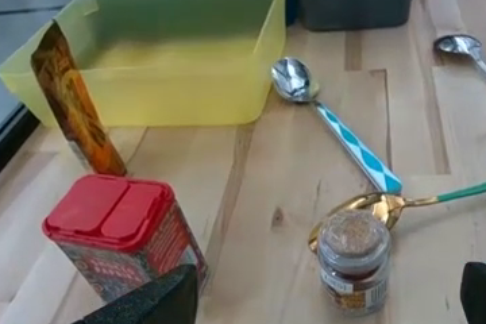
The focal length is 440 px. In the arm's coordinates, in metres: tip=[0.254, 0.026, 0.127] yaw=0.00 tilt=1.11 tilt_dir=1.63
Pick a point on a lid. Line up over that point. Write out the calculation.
Lid: pixel (105, 215)
Spot straight below the gripper: below the image
Error right in the image ≈ -0.118 m
Error up in the image ≈ 0.094 m
Image right, in the arm's axes = (cos(yaw), sin(yaw)) = (cos(0.00), sin(0.00)) = (1.000, 0.000)
Image up, in the arm's axes = (-sin(yaw), cos(yaw)) = (0.000, 1.000)
Move = error right × image right + error up × image up = -0.118 × (1.000, 0.000) + 0.094 × (0.000, 1.000) = (-0.118, 0.094) m
Target = tip + move = (0.254, 0.026) + (-0.118, 0.094) = (0.136, 0.120) m
Length of the move = √((-0.118)² + 0.094²) = 0.151 m
Lined up before the move (within 0.02 m)? 0.151 ≥ 0.02, so no
